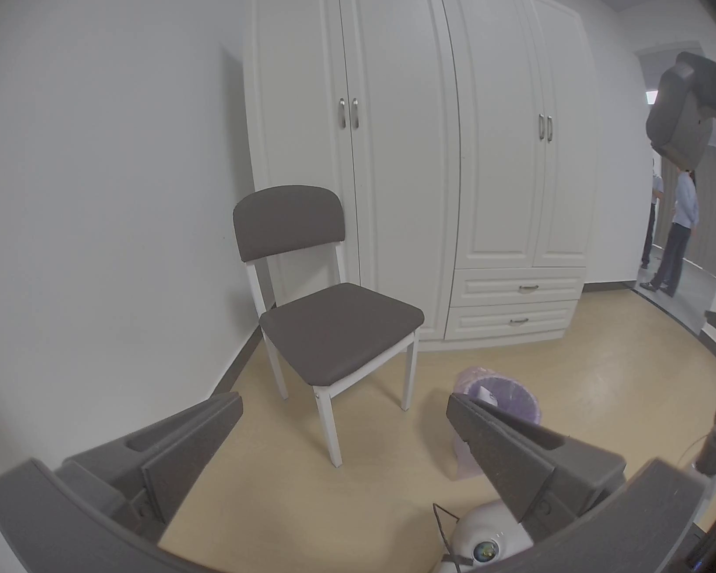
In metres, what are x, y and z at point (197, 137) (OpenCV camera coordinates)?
(-0.650, -0.617, 0.696)

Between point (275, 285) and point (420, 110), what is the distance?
91.0 cm

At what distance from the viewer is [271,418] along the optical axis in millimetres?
776

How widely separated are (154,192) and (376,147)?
0.771m

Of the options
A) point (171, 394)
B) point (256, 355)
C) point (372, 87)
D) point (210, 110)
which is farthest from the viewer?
point (256, 355)

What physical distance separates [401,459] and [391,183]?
95.4 centimetres

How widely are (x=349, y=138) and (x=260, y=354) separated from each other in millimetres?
1102

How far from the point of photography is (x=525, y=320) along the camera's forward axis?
1014mm

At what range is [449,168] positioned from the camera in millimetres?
757

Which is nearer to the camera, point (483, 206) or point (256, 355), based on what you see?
point (483, 206)

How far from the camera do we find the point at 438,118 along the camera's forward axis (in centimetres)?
68.2

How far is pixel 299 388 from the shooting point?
926 millimetres

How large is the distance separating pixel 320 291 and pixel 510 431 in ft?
2.513

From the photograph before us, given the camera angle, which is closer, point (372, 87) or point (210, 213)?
point (372, 87)

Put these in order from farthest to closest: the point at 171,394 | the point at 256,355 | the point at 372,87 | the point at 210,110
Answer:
the point at 256,355 → the point at 210,110 → the point at 372,87 → the point at 171,394

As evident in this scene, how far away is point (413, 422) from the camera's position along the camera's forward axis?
75.5 cm

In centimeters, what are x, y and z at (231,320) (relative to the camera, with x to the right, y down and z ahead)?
(-59.7, 16.1, 97.2)

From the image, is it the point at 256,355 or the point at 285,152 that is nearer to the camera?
the point at 285,152

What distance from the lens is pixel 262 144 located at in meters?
0.731

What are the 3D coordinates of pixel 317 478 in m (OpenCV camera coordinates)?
(-0.116, 0.598, 0.568)

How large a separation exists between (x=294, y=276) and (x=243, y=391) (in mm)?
572

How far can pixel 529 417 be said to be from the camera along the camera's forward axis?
491mm

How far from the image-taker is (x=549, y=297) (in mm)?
957
